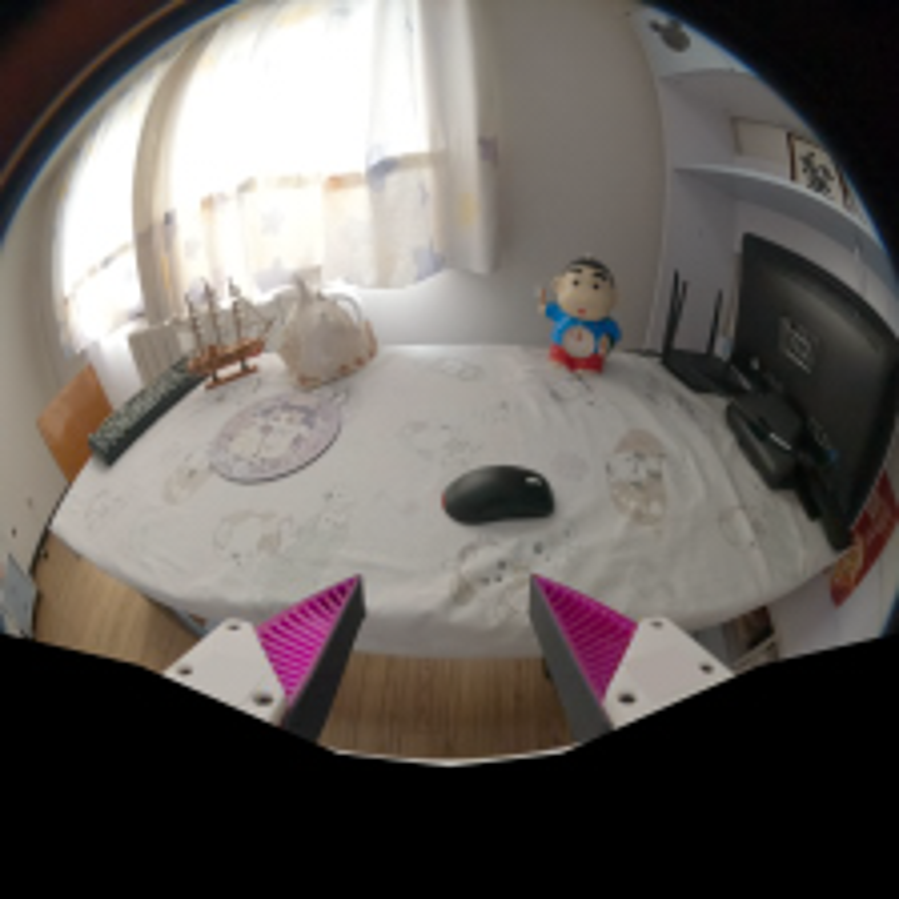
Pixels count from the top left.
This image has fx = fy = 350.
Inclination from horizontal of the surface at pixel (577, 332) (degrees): 89
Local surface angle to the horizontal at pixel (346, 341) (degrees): 85
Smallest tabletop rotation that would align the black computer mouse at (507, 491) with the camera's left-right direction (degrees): 0
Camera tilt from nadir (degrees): 49
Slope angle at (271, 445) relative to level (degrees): 2
